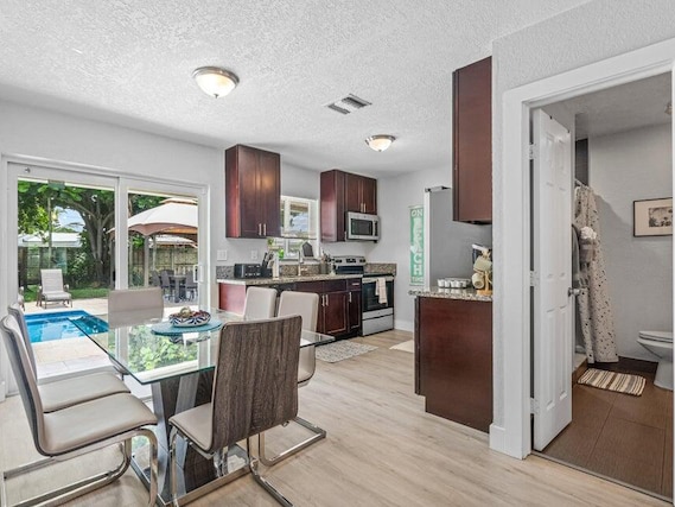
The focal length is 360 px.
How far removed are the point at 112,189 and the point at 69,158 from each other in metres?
0.46

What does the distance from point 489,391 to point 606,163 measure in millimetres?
3117

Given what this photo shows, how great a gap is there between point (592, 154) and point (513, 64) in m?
2.62

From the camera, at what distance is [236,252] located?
4.52 m

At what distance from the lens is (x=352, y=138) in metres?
4.03

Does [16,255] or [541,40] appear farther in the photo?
[16,255]

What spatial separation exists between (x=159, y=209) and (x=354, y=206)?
2865 millimetres

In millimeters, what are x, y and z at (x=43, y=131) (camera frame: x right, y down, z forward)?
(-2579, -1070, 3065)

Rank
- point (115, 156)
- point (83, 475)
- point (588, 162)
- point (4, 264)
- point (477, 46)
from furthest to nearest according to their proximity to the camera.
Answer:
point (588, 162) > point (115, 156) > point (4, 264) > point (477, 46) > point (83, 475)

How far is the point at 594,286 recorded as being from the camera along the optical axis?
12.6ft

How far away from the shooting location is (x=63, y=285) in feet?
10.9

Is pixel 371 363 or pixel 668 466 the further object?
pixel 371 363

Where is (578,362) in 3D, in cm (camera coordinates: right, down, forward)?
(240, 109, 374)

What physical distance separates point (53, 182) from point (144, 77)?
60.7 inches

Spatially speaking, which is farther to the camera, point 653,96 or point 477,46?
point 653,96

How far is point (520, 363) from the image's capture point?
6.91 ft

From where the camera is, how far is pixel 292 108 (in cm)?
319

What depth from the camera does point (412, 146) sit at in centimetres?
439

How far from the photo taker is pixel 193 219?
4.23 m

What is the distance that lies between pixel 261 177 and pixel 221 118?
112 cm

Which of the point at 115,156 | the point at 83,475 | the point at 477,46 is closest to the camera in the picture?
the point at 83,475

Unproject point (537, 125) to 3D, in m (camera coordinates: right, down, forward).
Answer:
(1.16, -0.75, 2.17)

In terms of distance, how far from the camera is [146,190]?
3803 millimetres
